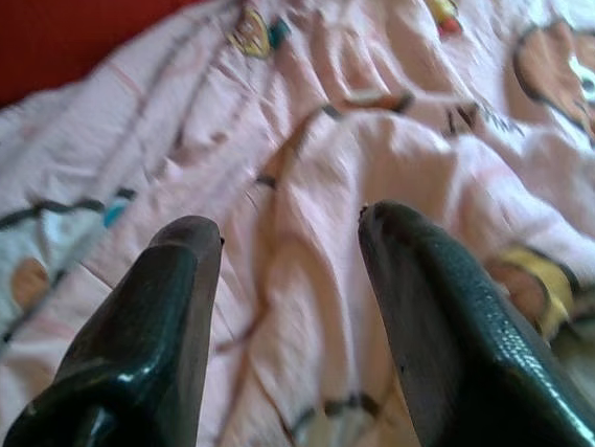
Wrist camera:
Which object lies further away from the lens, the spot at (58, 75) or the pink quilt seen at (375, 164)?
Answer:
The spot at (58, 75).
